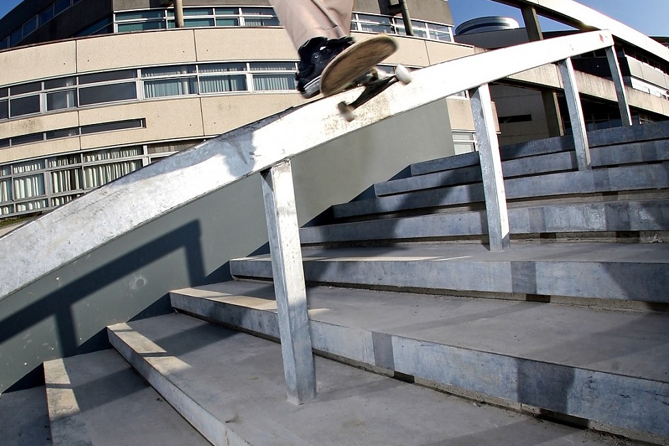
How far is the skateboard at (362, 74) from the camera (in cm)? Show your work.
Opposite edges: (319, 92), (396, 44)
True size ≈ 30.2 cm
Size in the image = √((396 − 319)² + (92 − 44)²) = 91 px
Focal length ≈ 490 px
Distance from the camera = focal length × true size / size in the image = 490 × 30.2 / 91 = 162.6 cm
